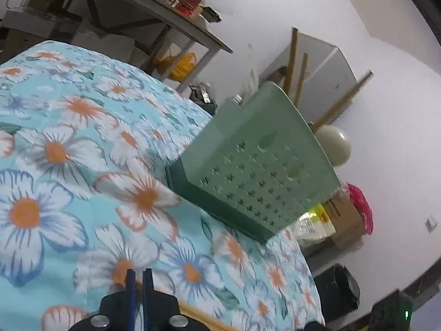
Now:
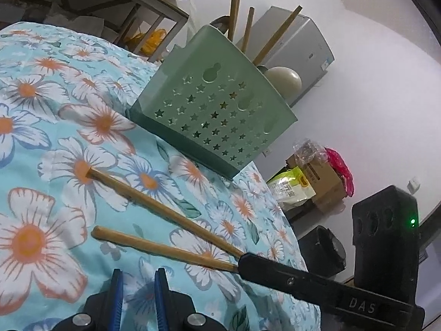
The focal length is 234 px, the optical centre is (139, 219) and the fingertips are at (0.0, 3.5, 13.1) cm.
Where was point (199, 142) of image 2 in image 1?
[241, 209]
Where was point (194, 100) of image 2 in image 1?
[244, 168]
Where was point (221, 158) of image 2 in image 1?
[260, 224]
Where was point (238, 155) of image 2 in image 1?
[277, 220]
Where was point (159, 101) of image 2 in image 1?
[207, 169]
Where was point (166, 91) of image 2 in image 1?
[216, 158]
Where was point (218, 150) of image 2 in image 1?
[259, 216]
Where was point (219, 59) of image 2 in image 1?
[278, 126]
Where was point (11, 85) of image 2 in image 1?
[37, 145]
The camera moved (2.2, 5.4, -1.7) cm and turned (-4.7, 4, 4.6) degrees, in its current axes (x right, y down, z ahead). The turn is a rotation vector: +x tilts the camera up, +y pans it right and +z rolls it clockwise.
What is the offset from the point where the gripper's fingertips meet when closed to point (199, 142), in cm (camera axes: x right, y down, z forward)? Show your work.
In image 1: (241, 209)
Lens distortion: too large to triangulate
Depth ~ 26.4 cm
Right of the camera ~ 7.2 cm
Down from the camera ~ -9.3 cm
From the fingertips = (right, down, depth) - fingertips = (7.2, -9.3, 26.4) - (0.0, 3.5, 13.1) = (7.2, -12.8, 13.3) cm
Between the fingers? no
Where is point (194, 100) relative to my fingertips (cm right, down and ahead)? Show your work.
In image 1: (244, 168)
Lens distortion: too large to triangulate
Depth ~ 21.7 cm
Right of the camera ~ 5.7 cm
Down from the camera ~ -12.4 cm
From the fingertips = (right, down, depth) - fingertips = (5.7, -12.4, 21.7) - (0.0, 3.5, 13.1) = (5.7, -15.9, 8.6) cm
Between the fingers? no
